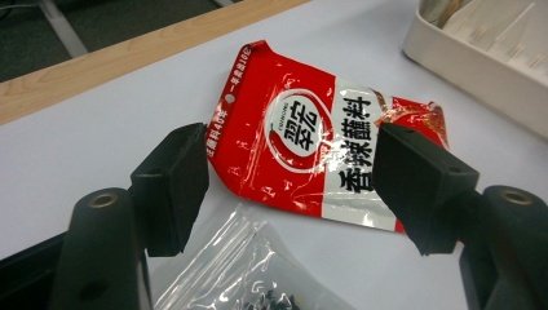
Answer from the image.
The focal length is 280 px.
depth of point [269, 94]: 25.4 cm.
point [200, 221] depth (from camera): 20.0 cm.
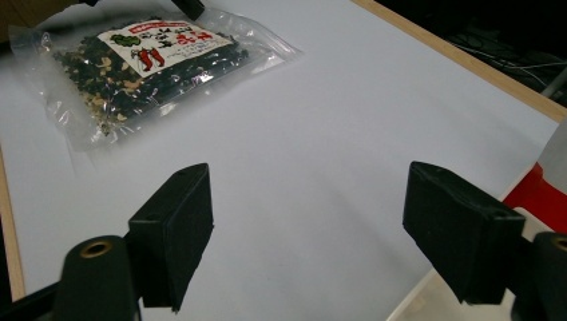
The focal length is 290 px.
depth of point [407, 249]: 22.5 cm.
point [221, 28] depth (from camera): 38.1 cm.
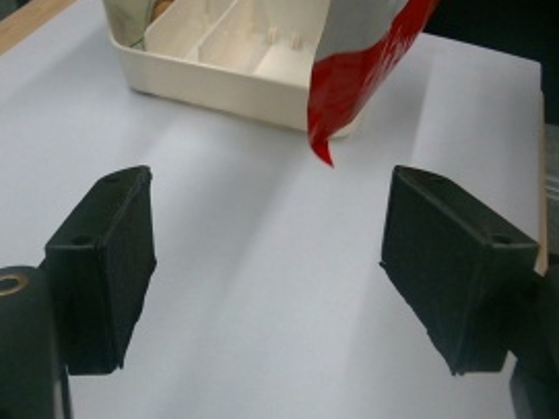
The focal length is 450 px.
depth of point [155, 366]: 25.0 cm.
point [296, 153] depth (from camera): 37.5 cm.
